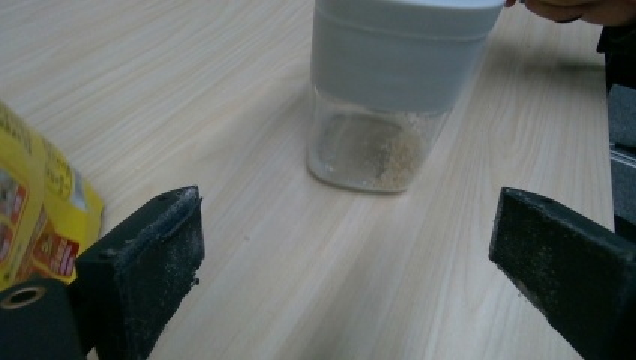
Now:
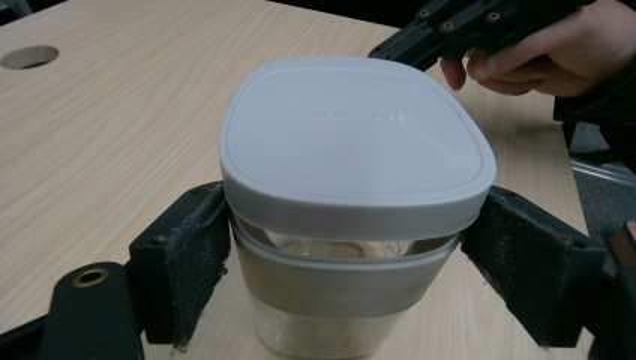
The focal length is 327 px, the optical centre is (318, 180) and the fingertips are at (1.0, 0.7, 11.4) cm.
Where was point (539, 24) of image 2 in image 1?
out of view
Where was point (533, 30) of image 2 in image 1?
out of view
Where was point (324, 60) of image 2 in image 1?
out of view
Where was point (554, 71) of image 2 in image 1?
out of view
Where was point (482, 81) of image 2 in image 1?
[529, 4]
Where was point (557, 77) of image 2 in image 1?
[608, 1]
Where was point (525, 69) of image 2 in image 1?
out of view
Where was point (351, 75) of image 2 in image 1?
out of view
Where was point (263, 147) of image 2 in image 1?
out of view
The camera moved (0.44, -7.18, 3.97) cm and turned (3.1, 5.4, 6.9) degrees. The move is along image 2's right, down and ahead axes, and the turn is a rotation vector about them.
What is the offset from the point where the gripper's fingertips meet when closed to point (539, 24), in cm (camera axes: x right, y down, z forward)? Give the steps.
Same point in image 1: out of view, so can't triangulate
Depth by eye ≈ 18.8 cm
Right of the camera ≈ 12.9 cm
Down from the camera ≈ -9.1 cm
From the fingertips = (right, down, depth) − fingertips = (12.9, -9.1, 18.8) − (1.0, 0.7, 11.4) = (11.9, -9.8, 7.4) cm
Between the fingers? no
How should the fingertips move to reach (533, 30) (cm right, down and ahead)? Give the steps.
Same point in image 1: out of view, so can't triangulate
Depth by eye ≈ 19.0 cm
Right of the camera ≈ 12.7 cm
Down from the camera ≈ -8.8 cm
From the fingertips = (right, down, depth) − fingertips = (12.7, -8.8, 19.0) − (1.0, 0.7, 11.4) = (11.7, -9.5, 7.6) cm
Between the fingers? no
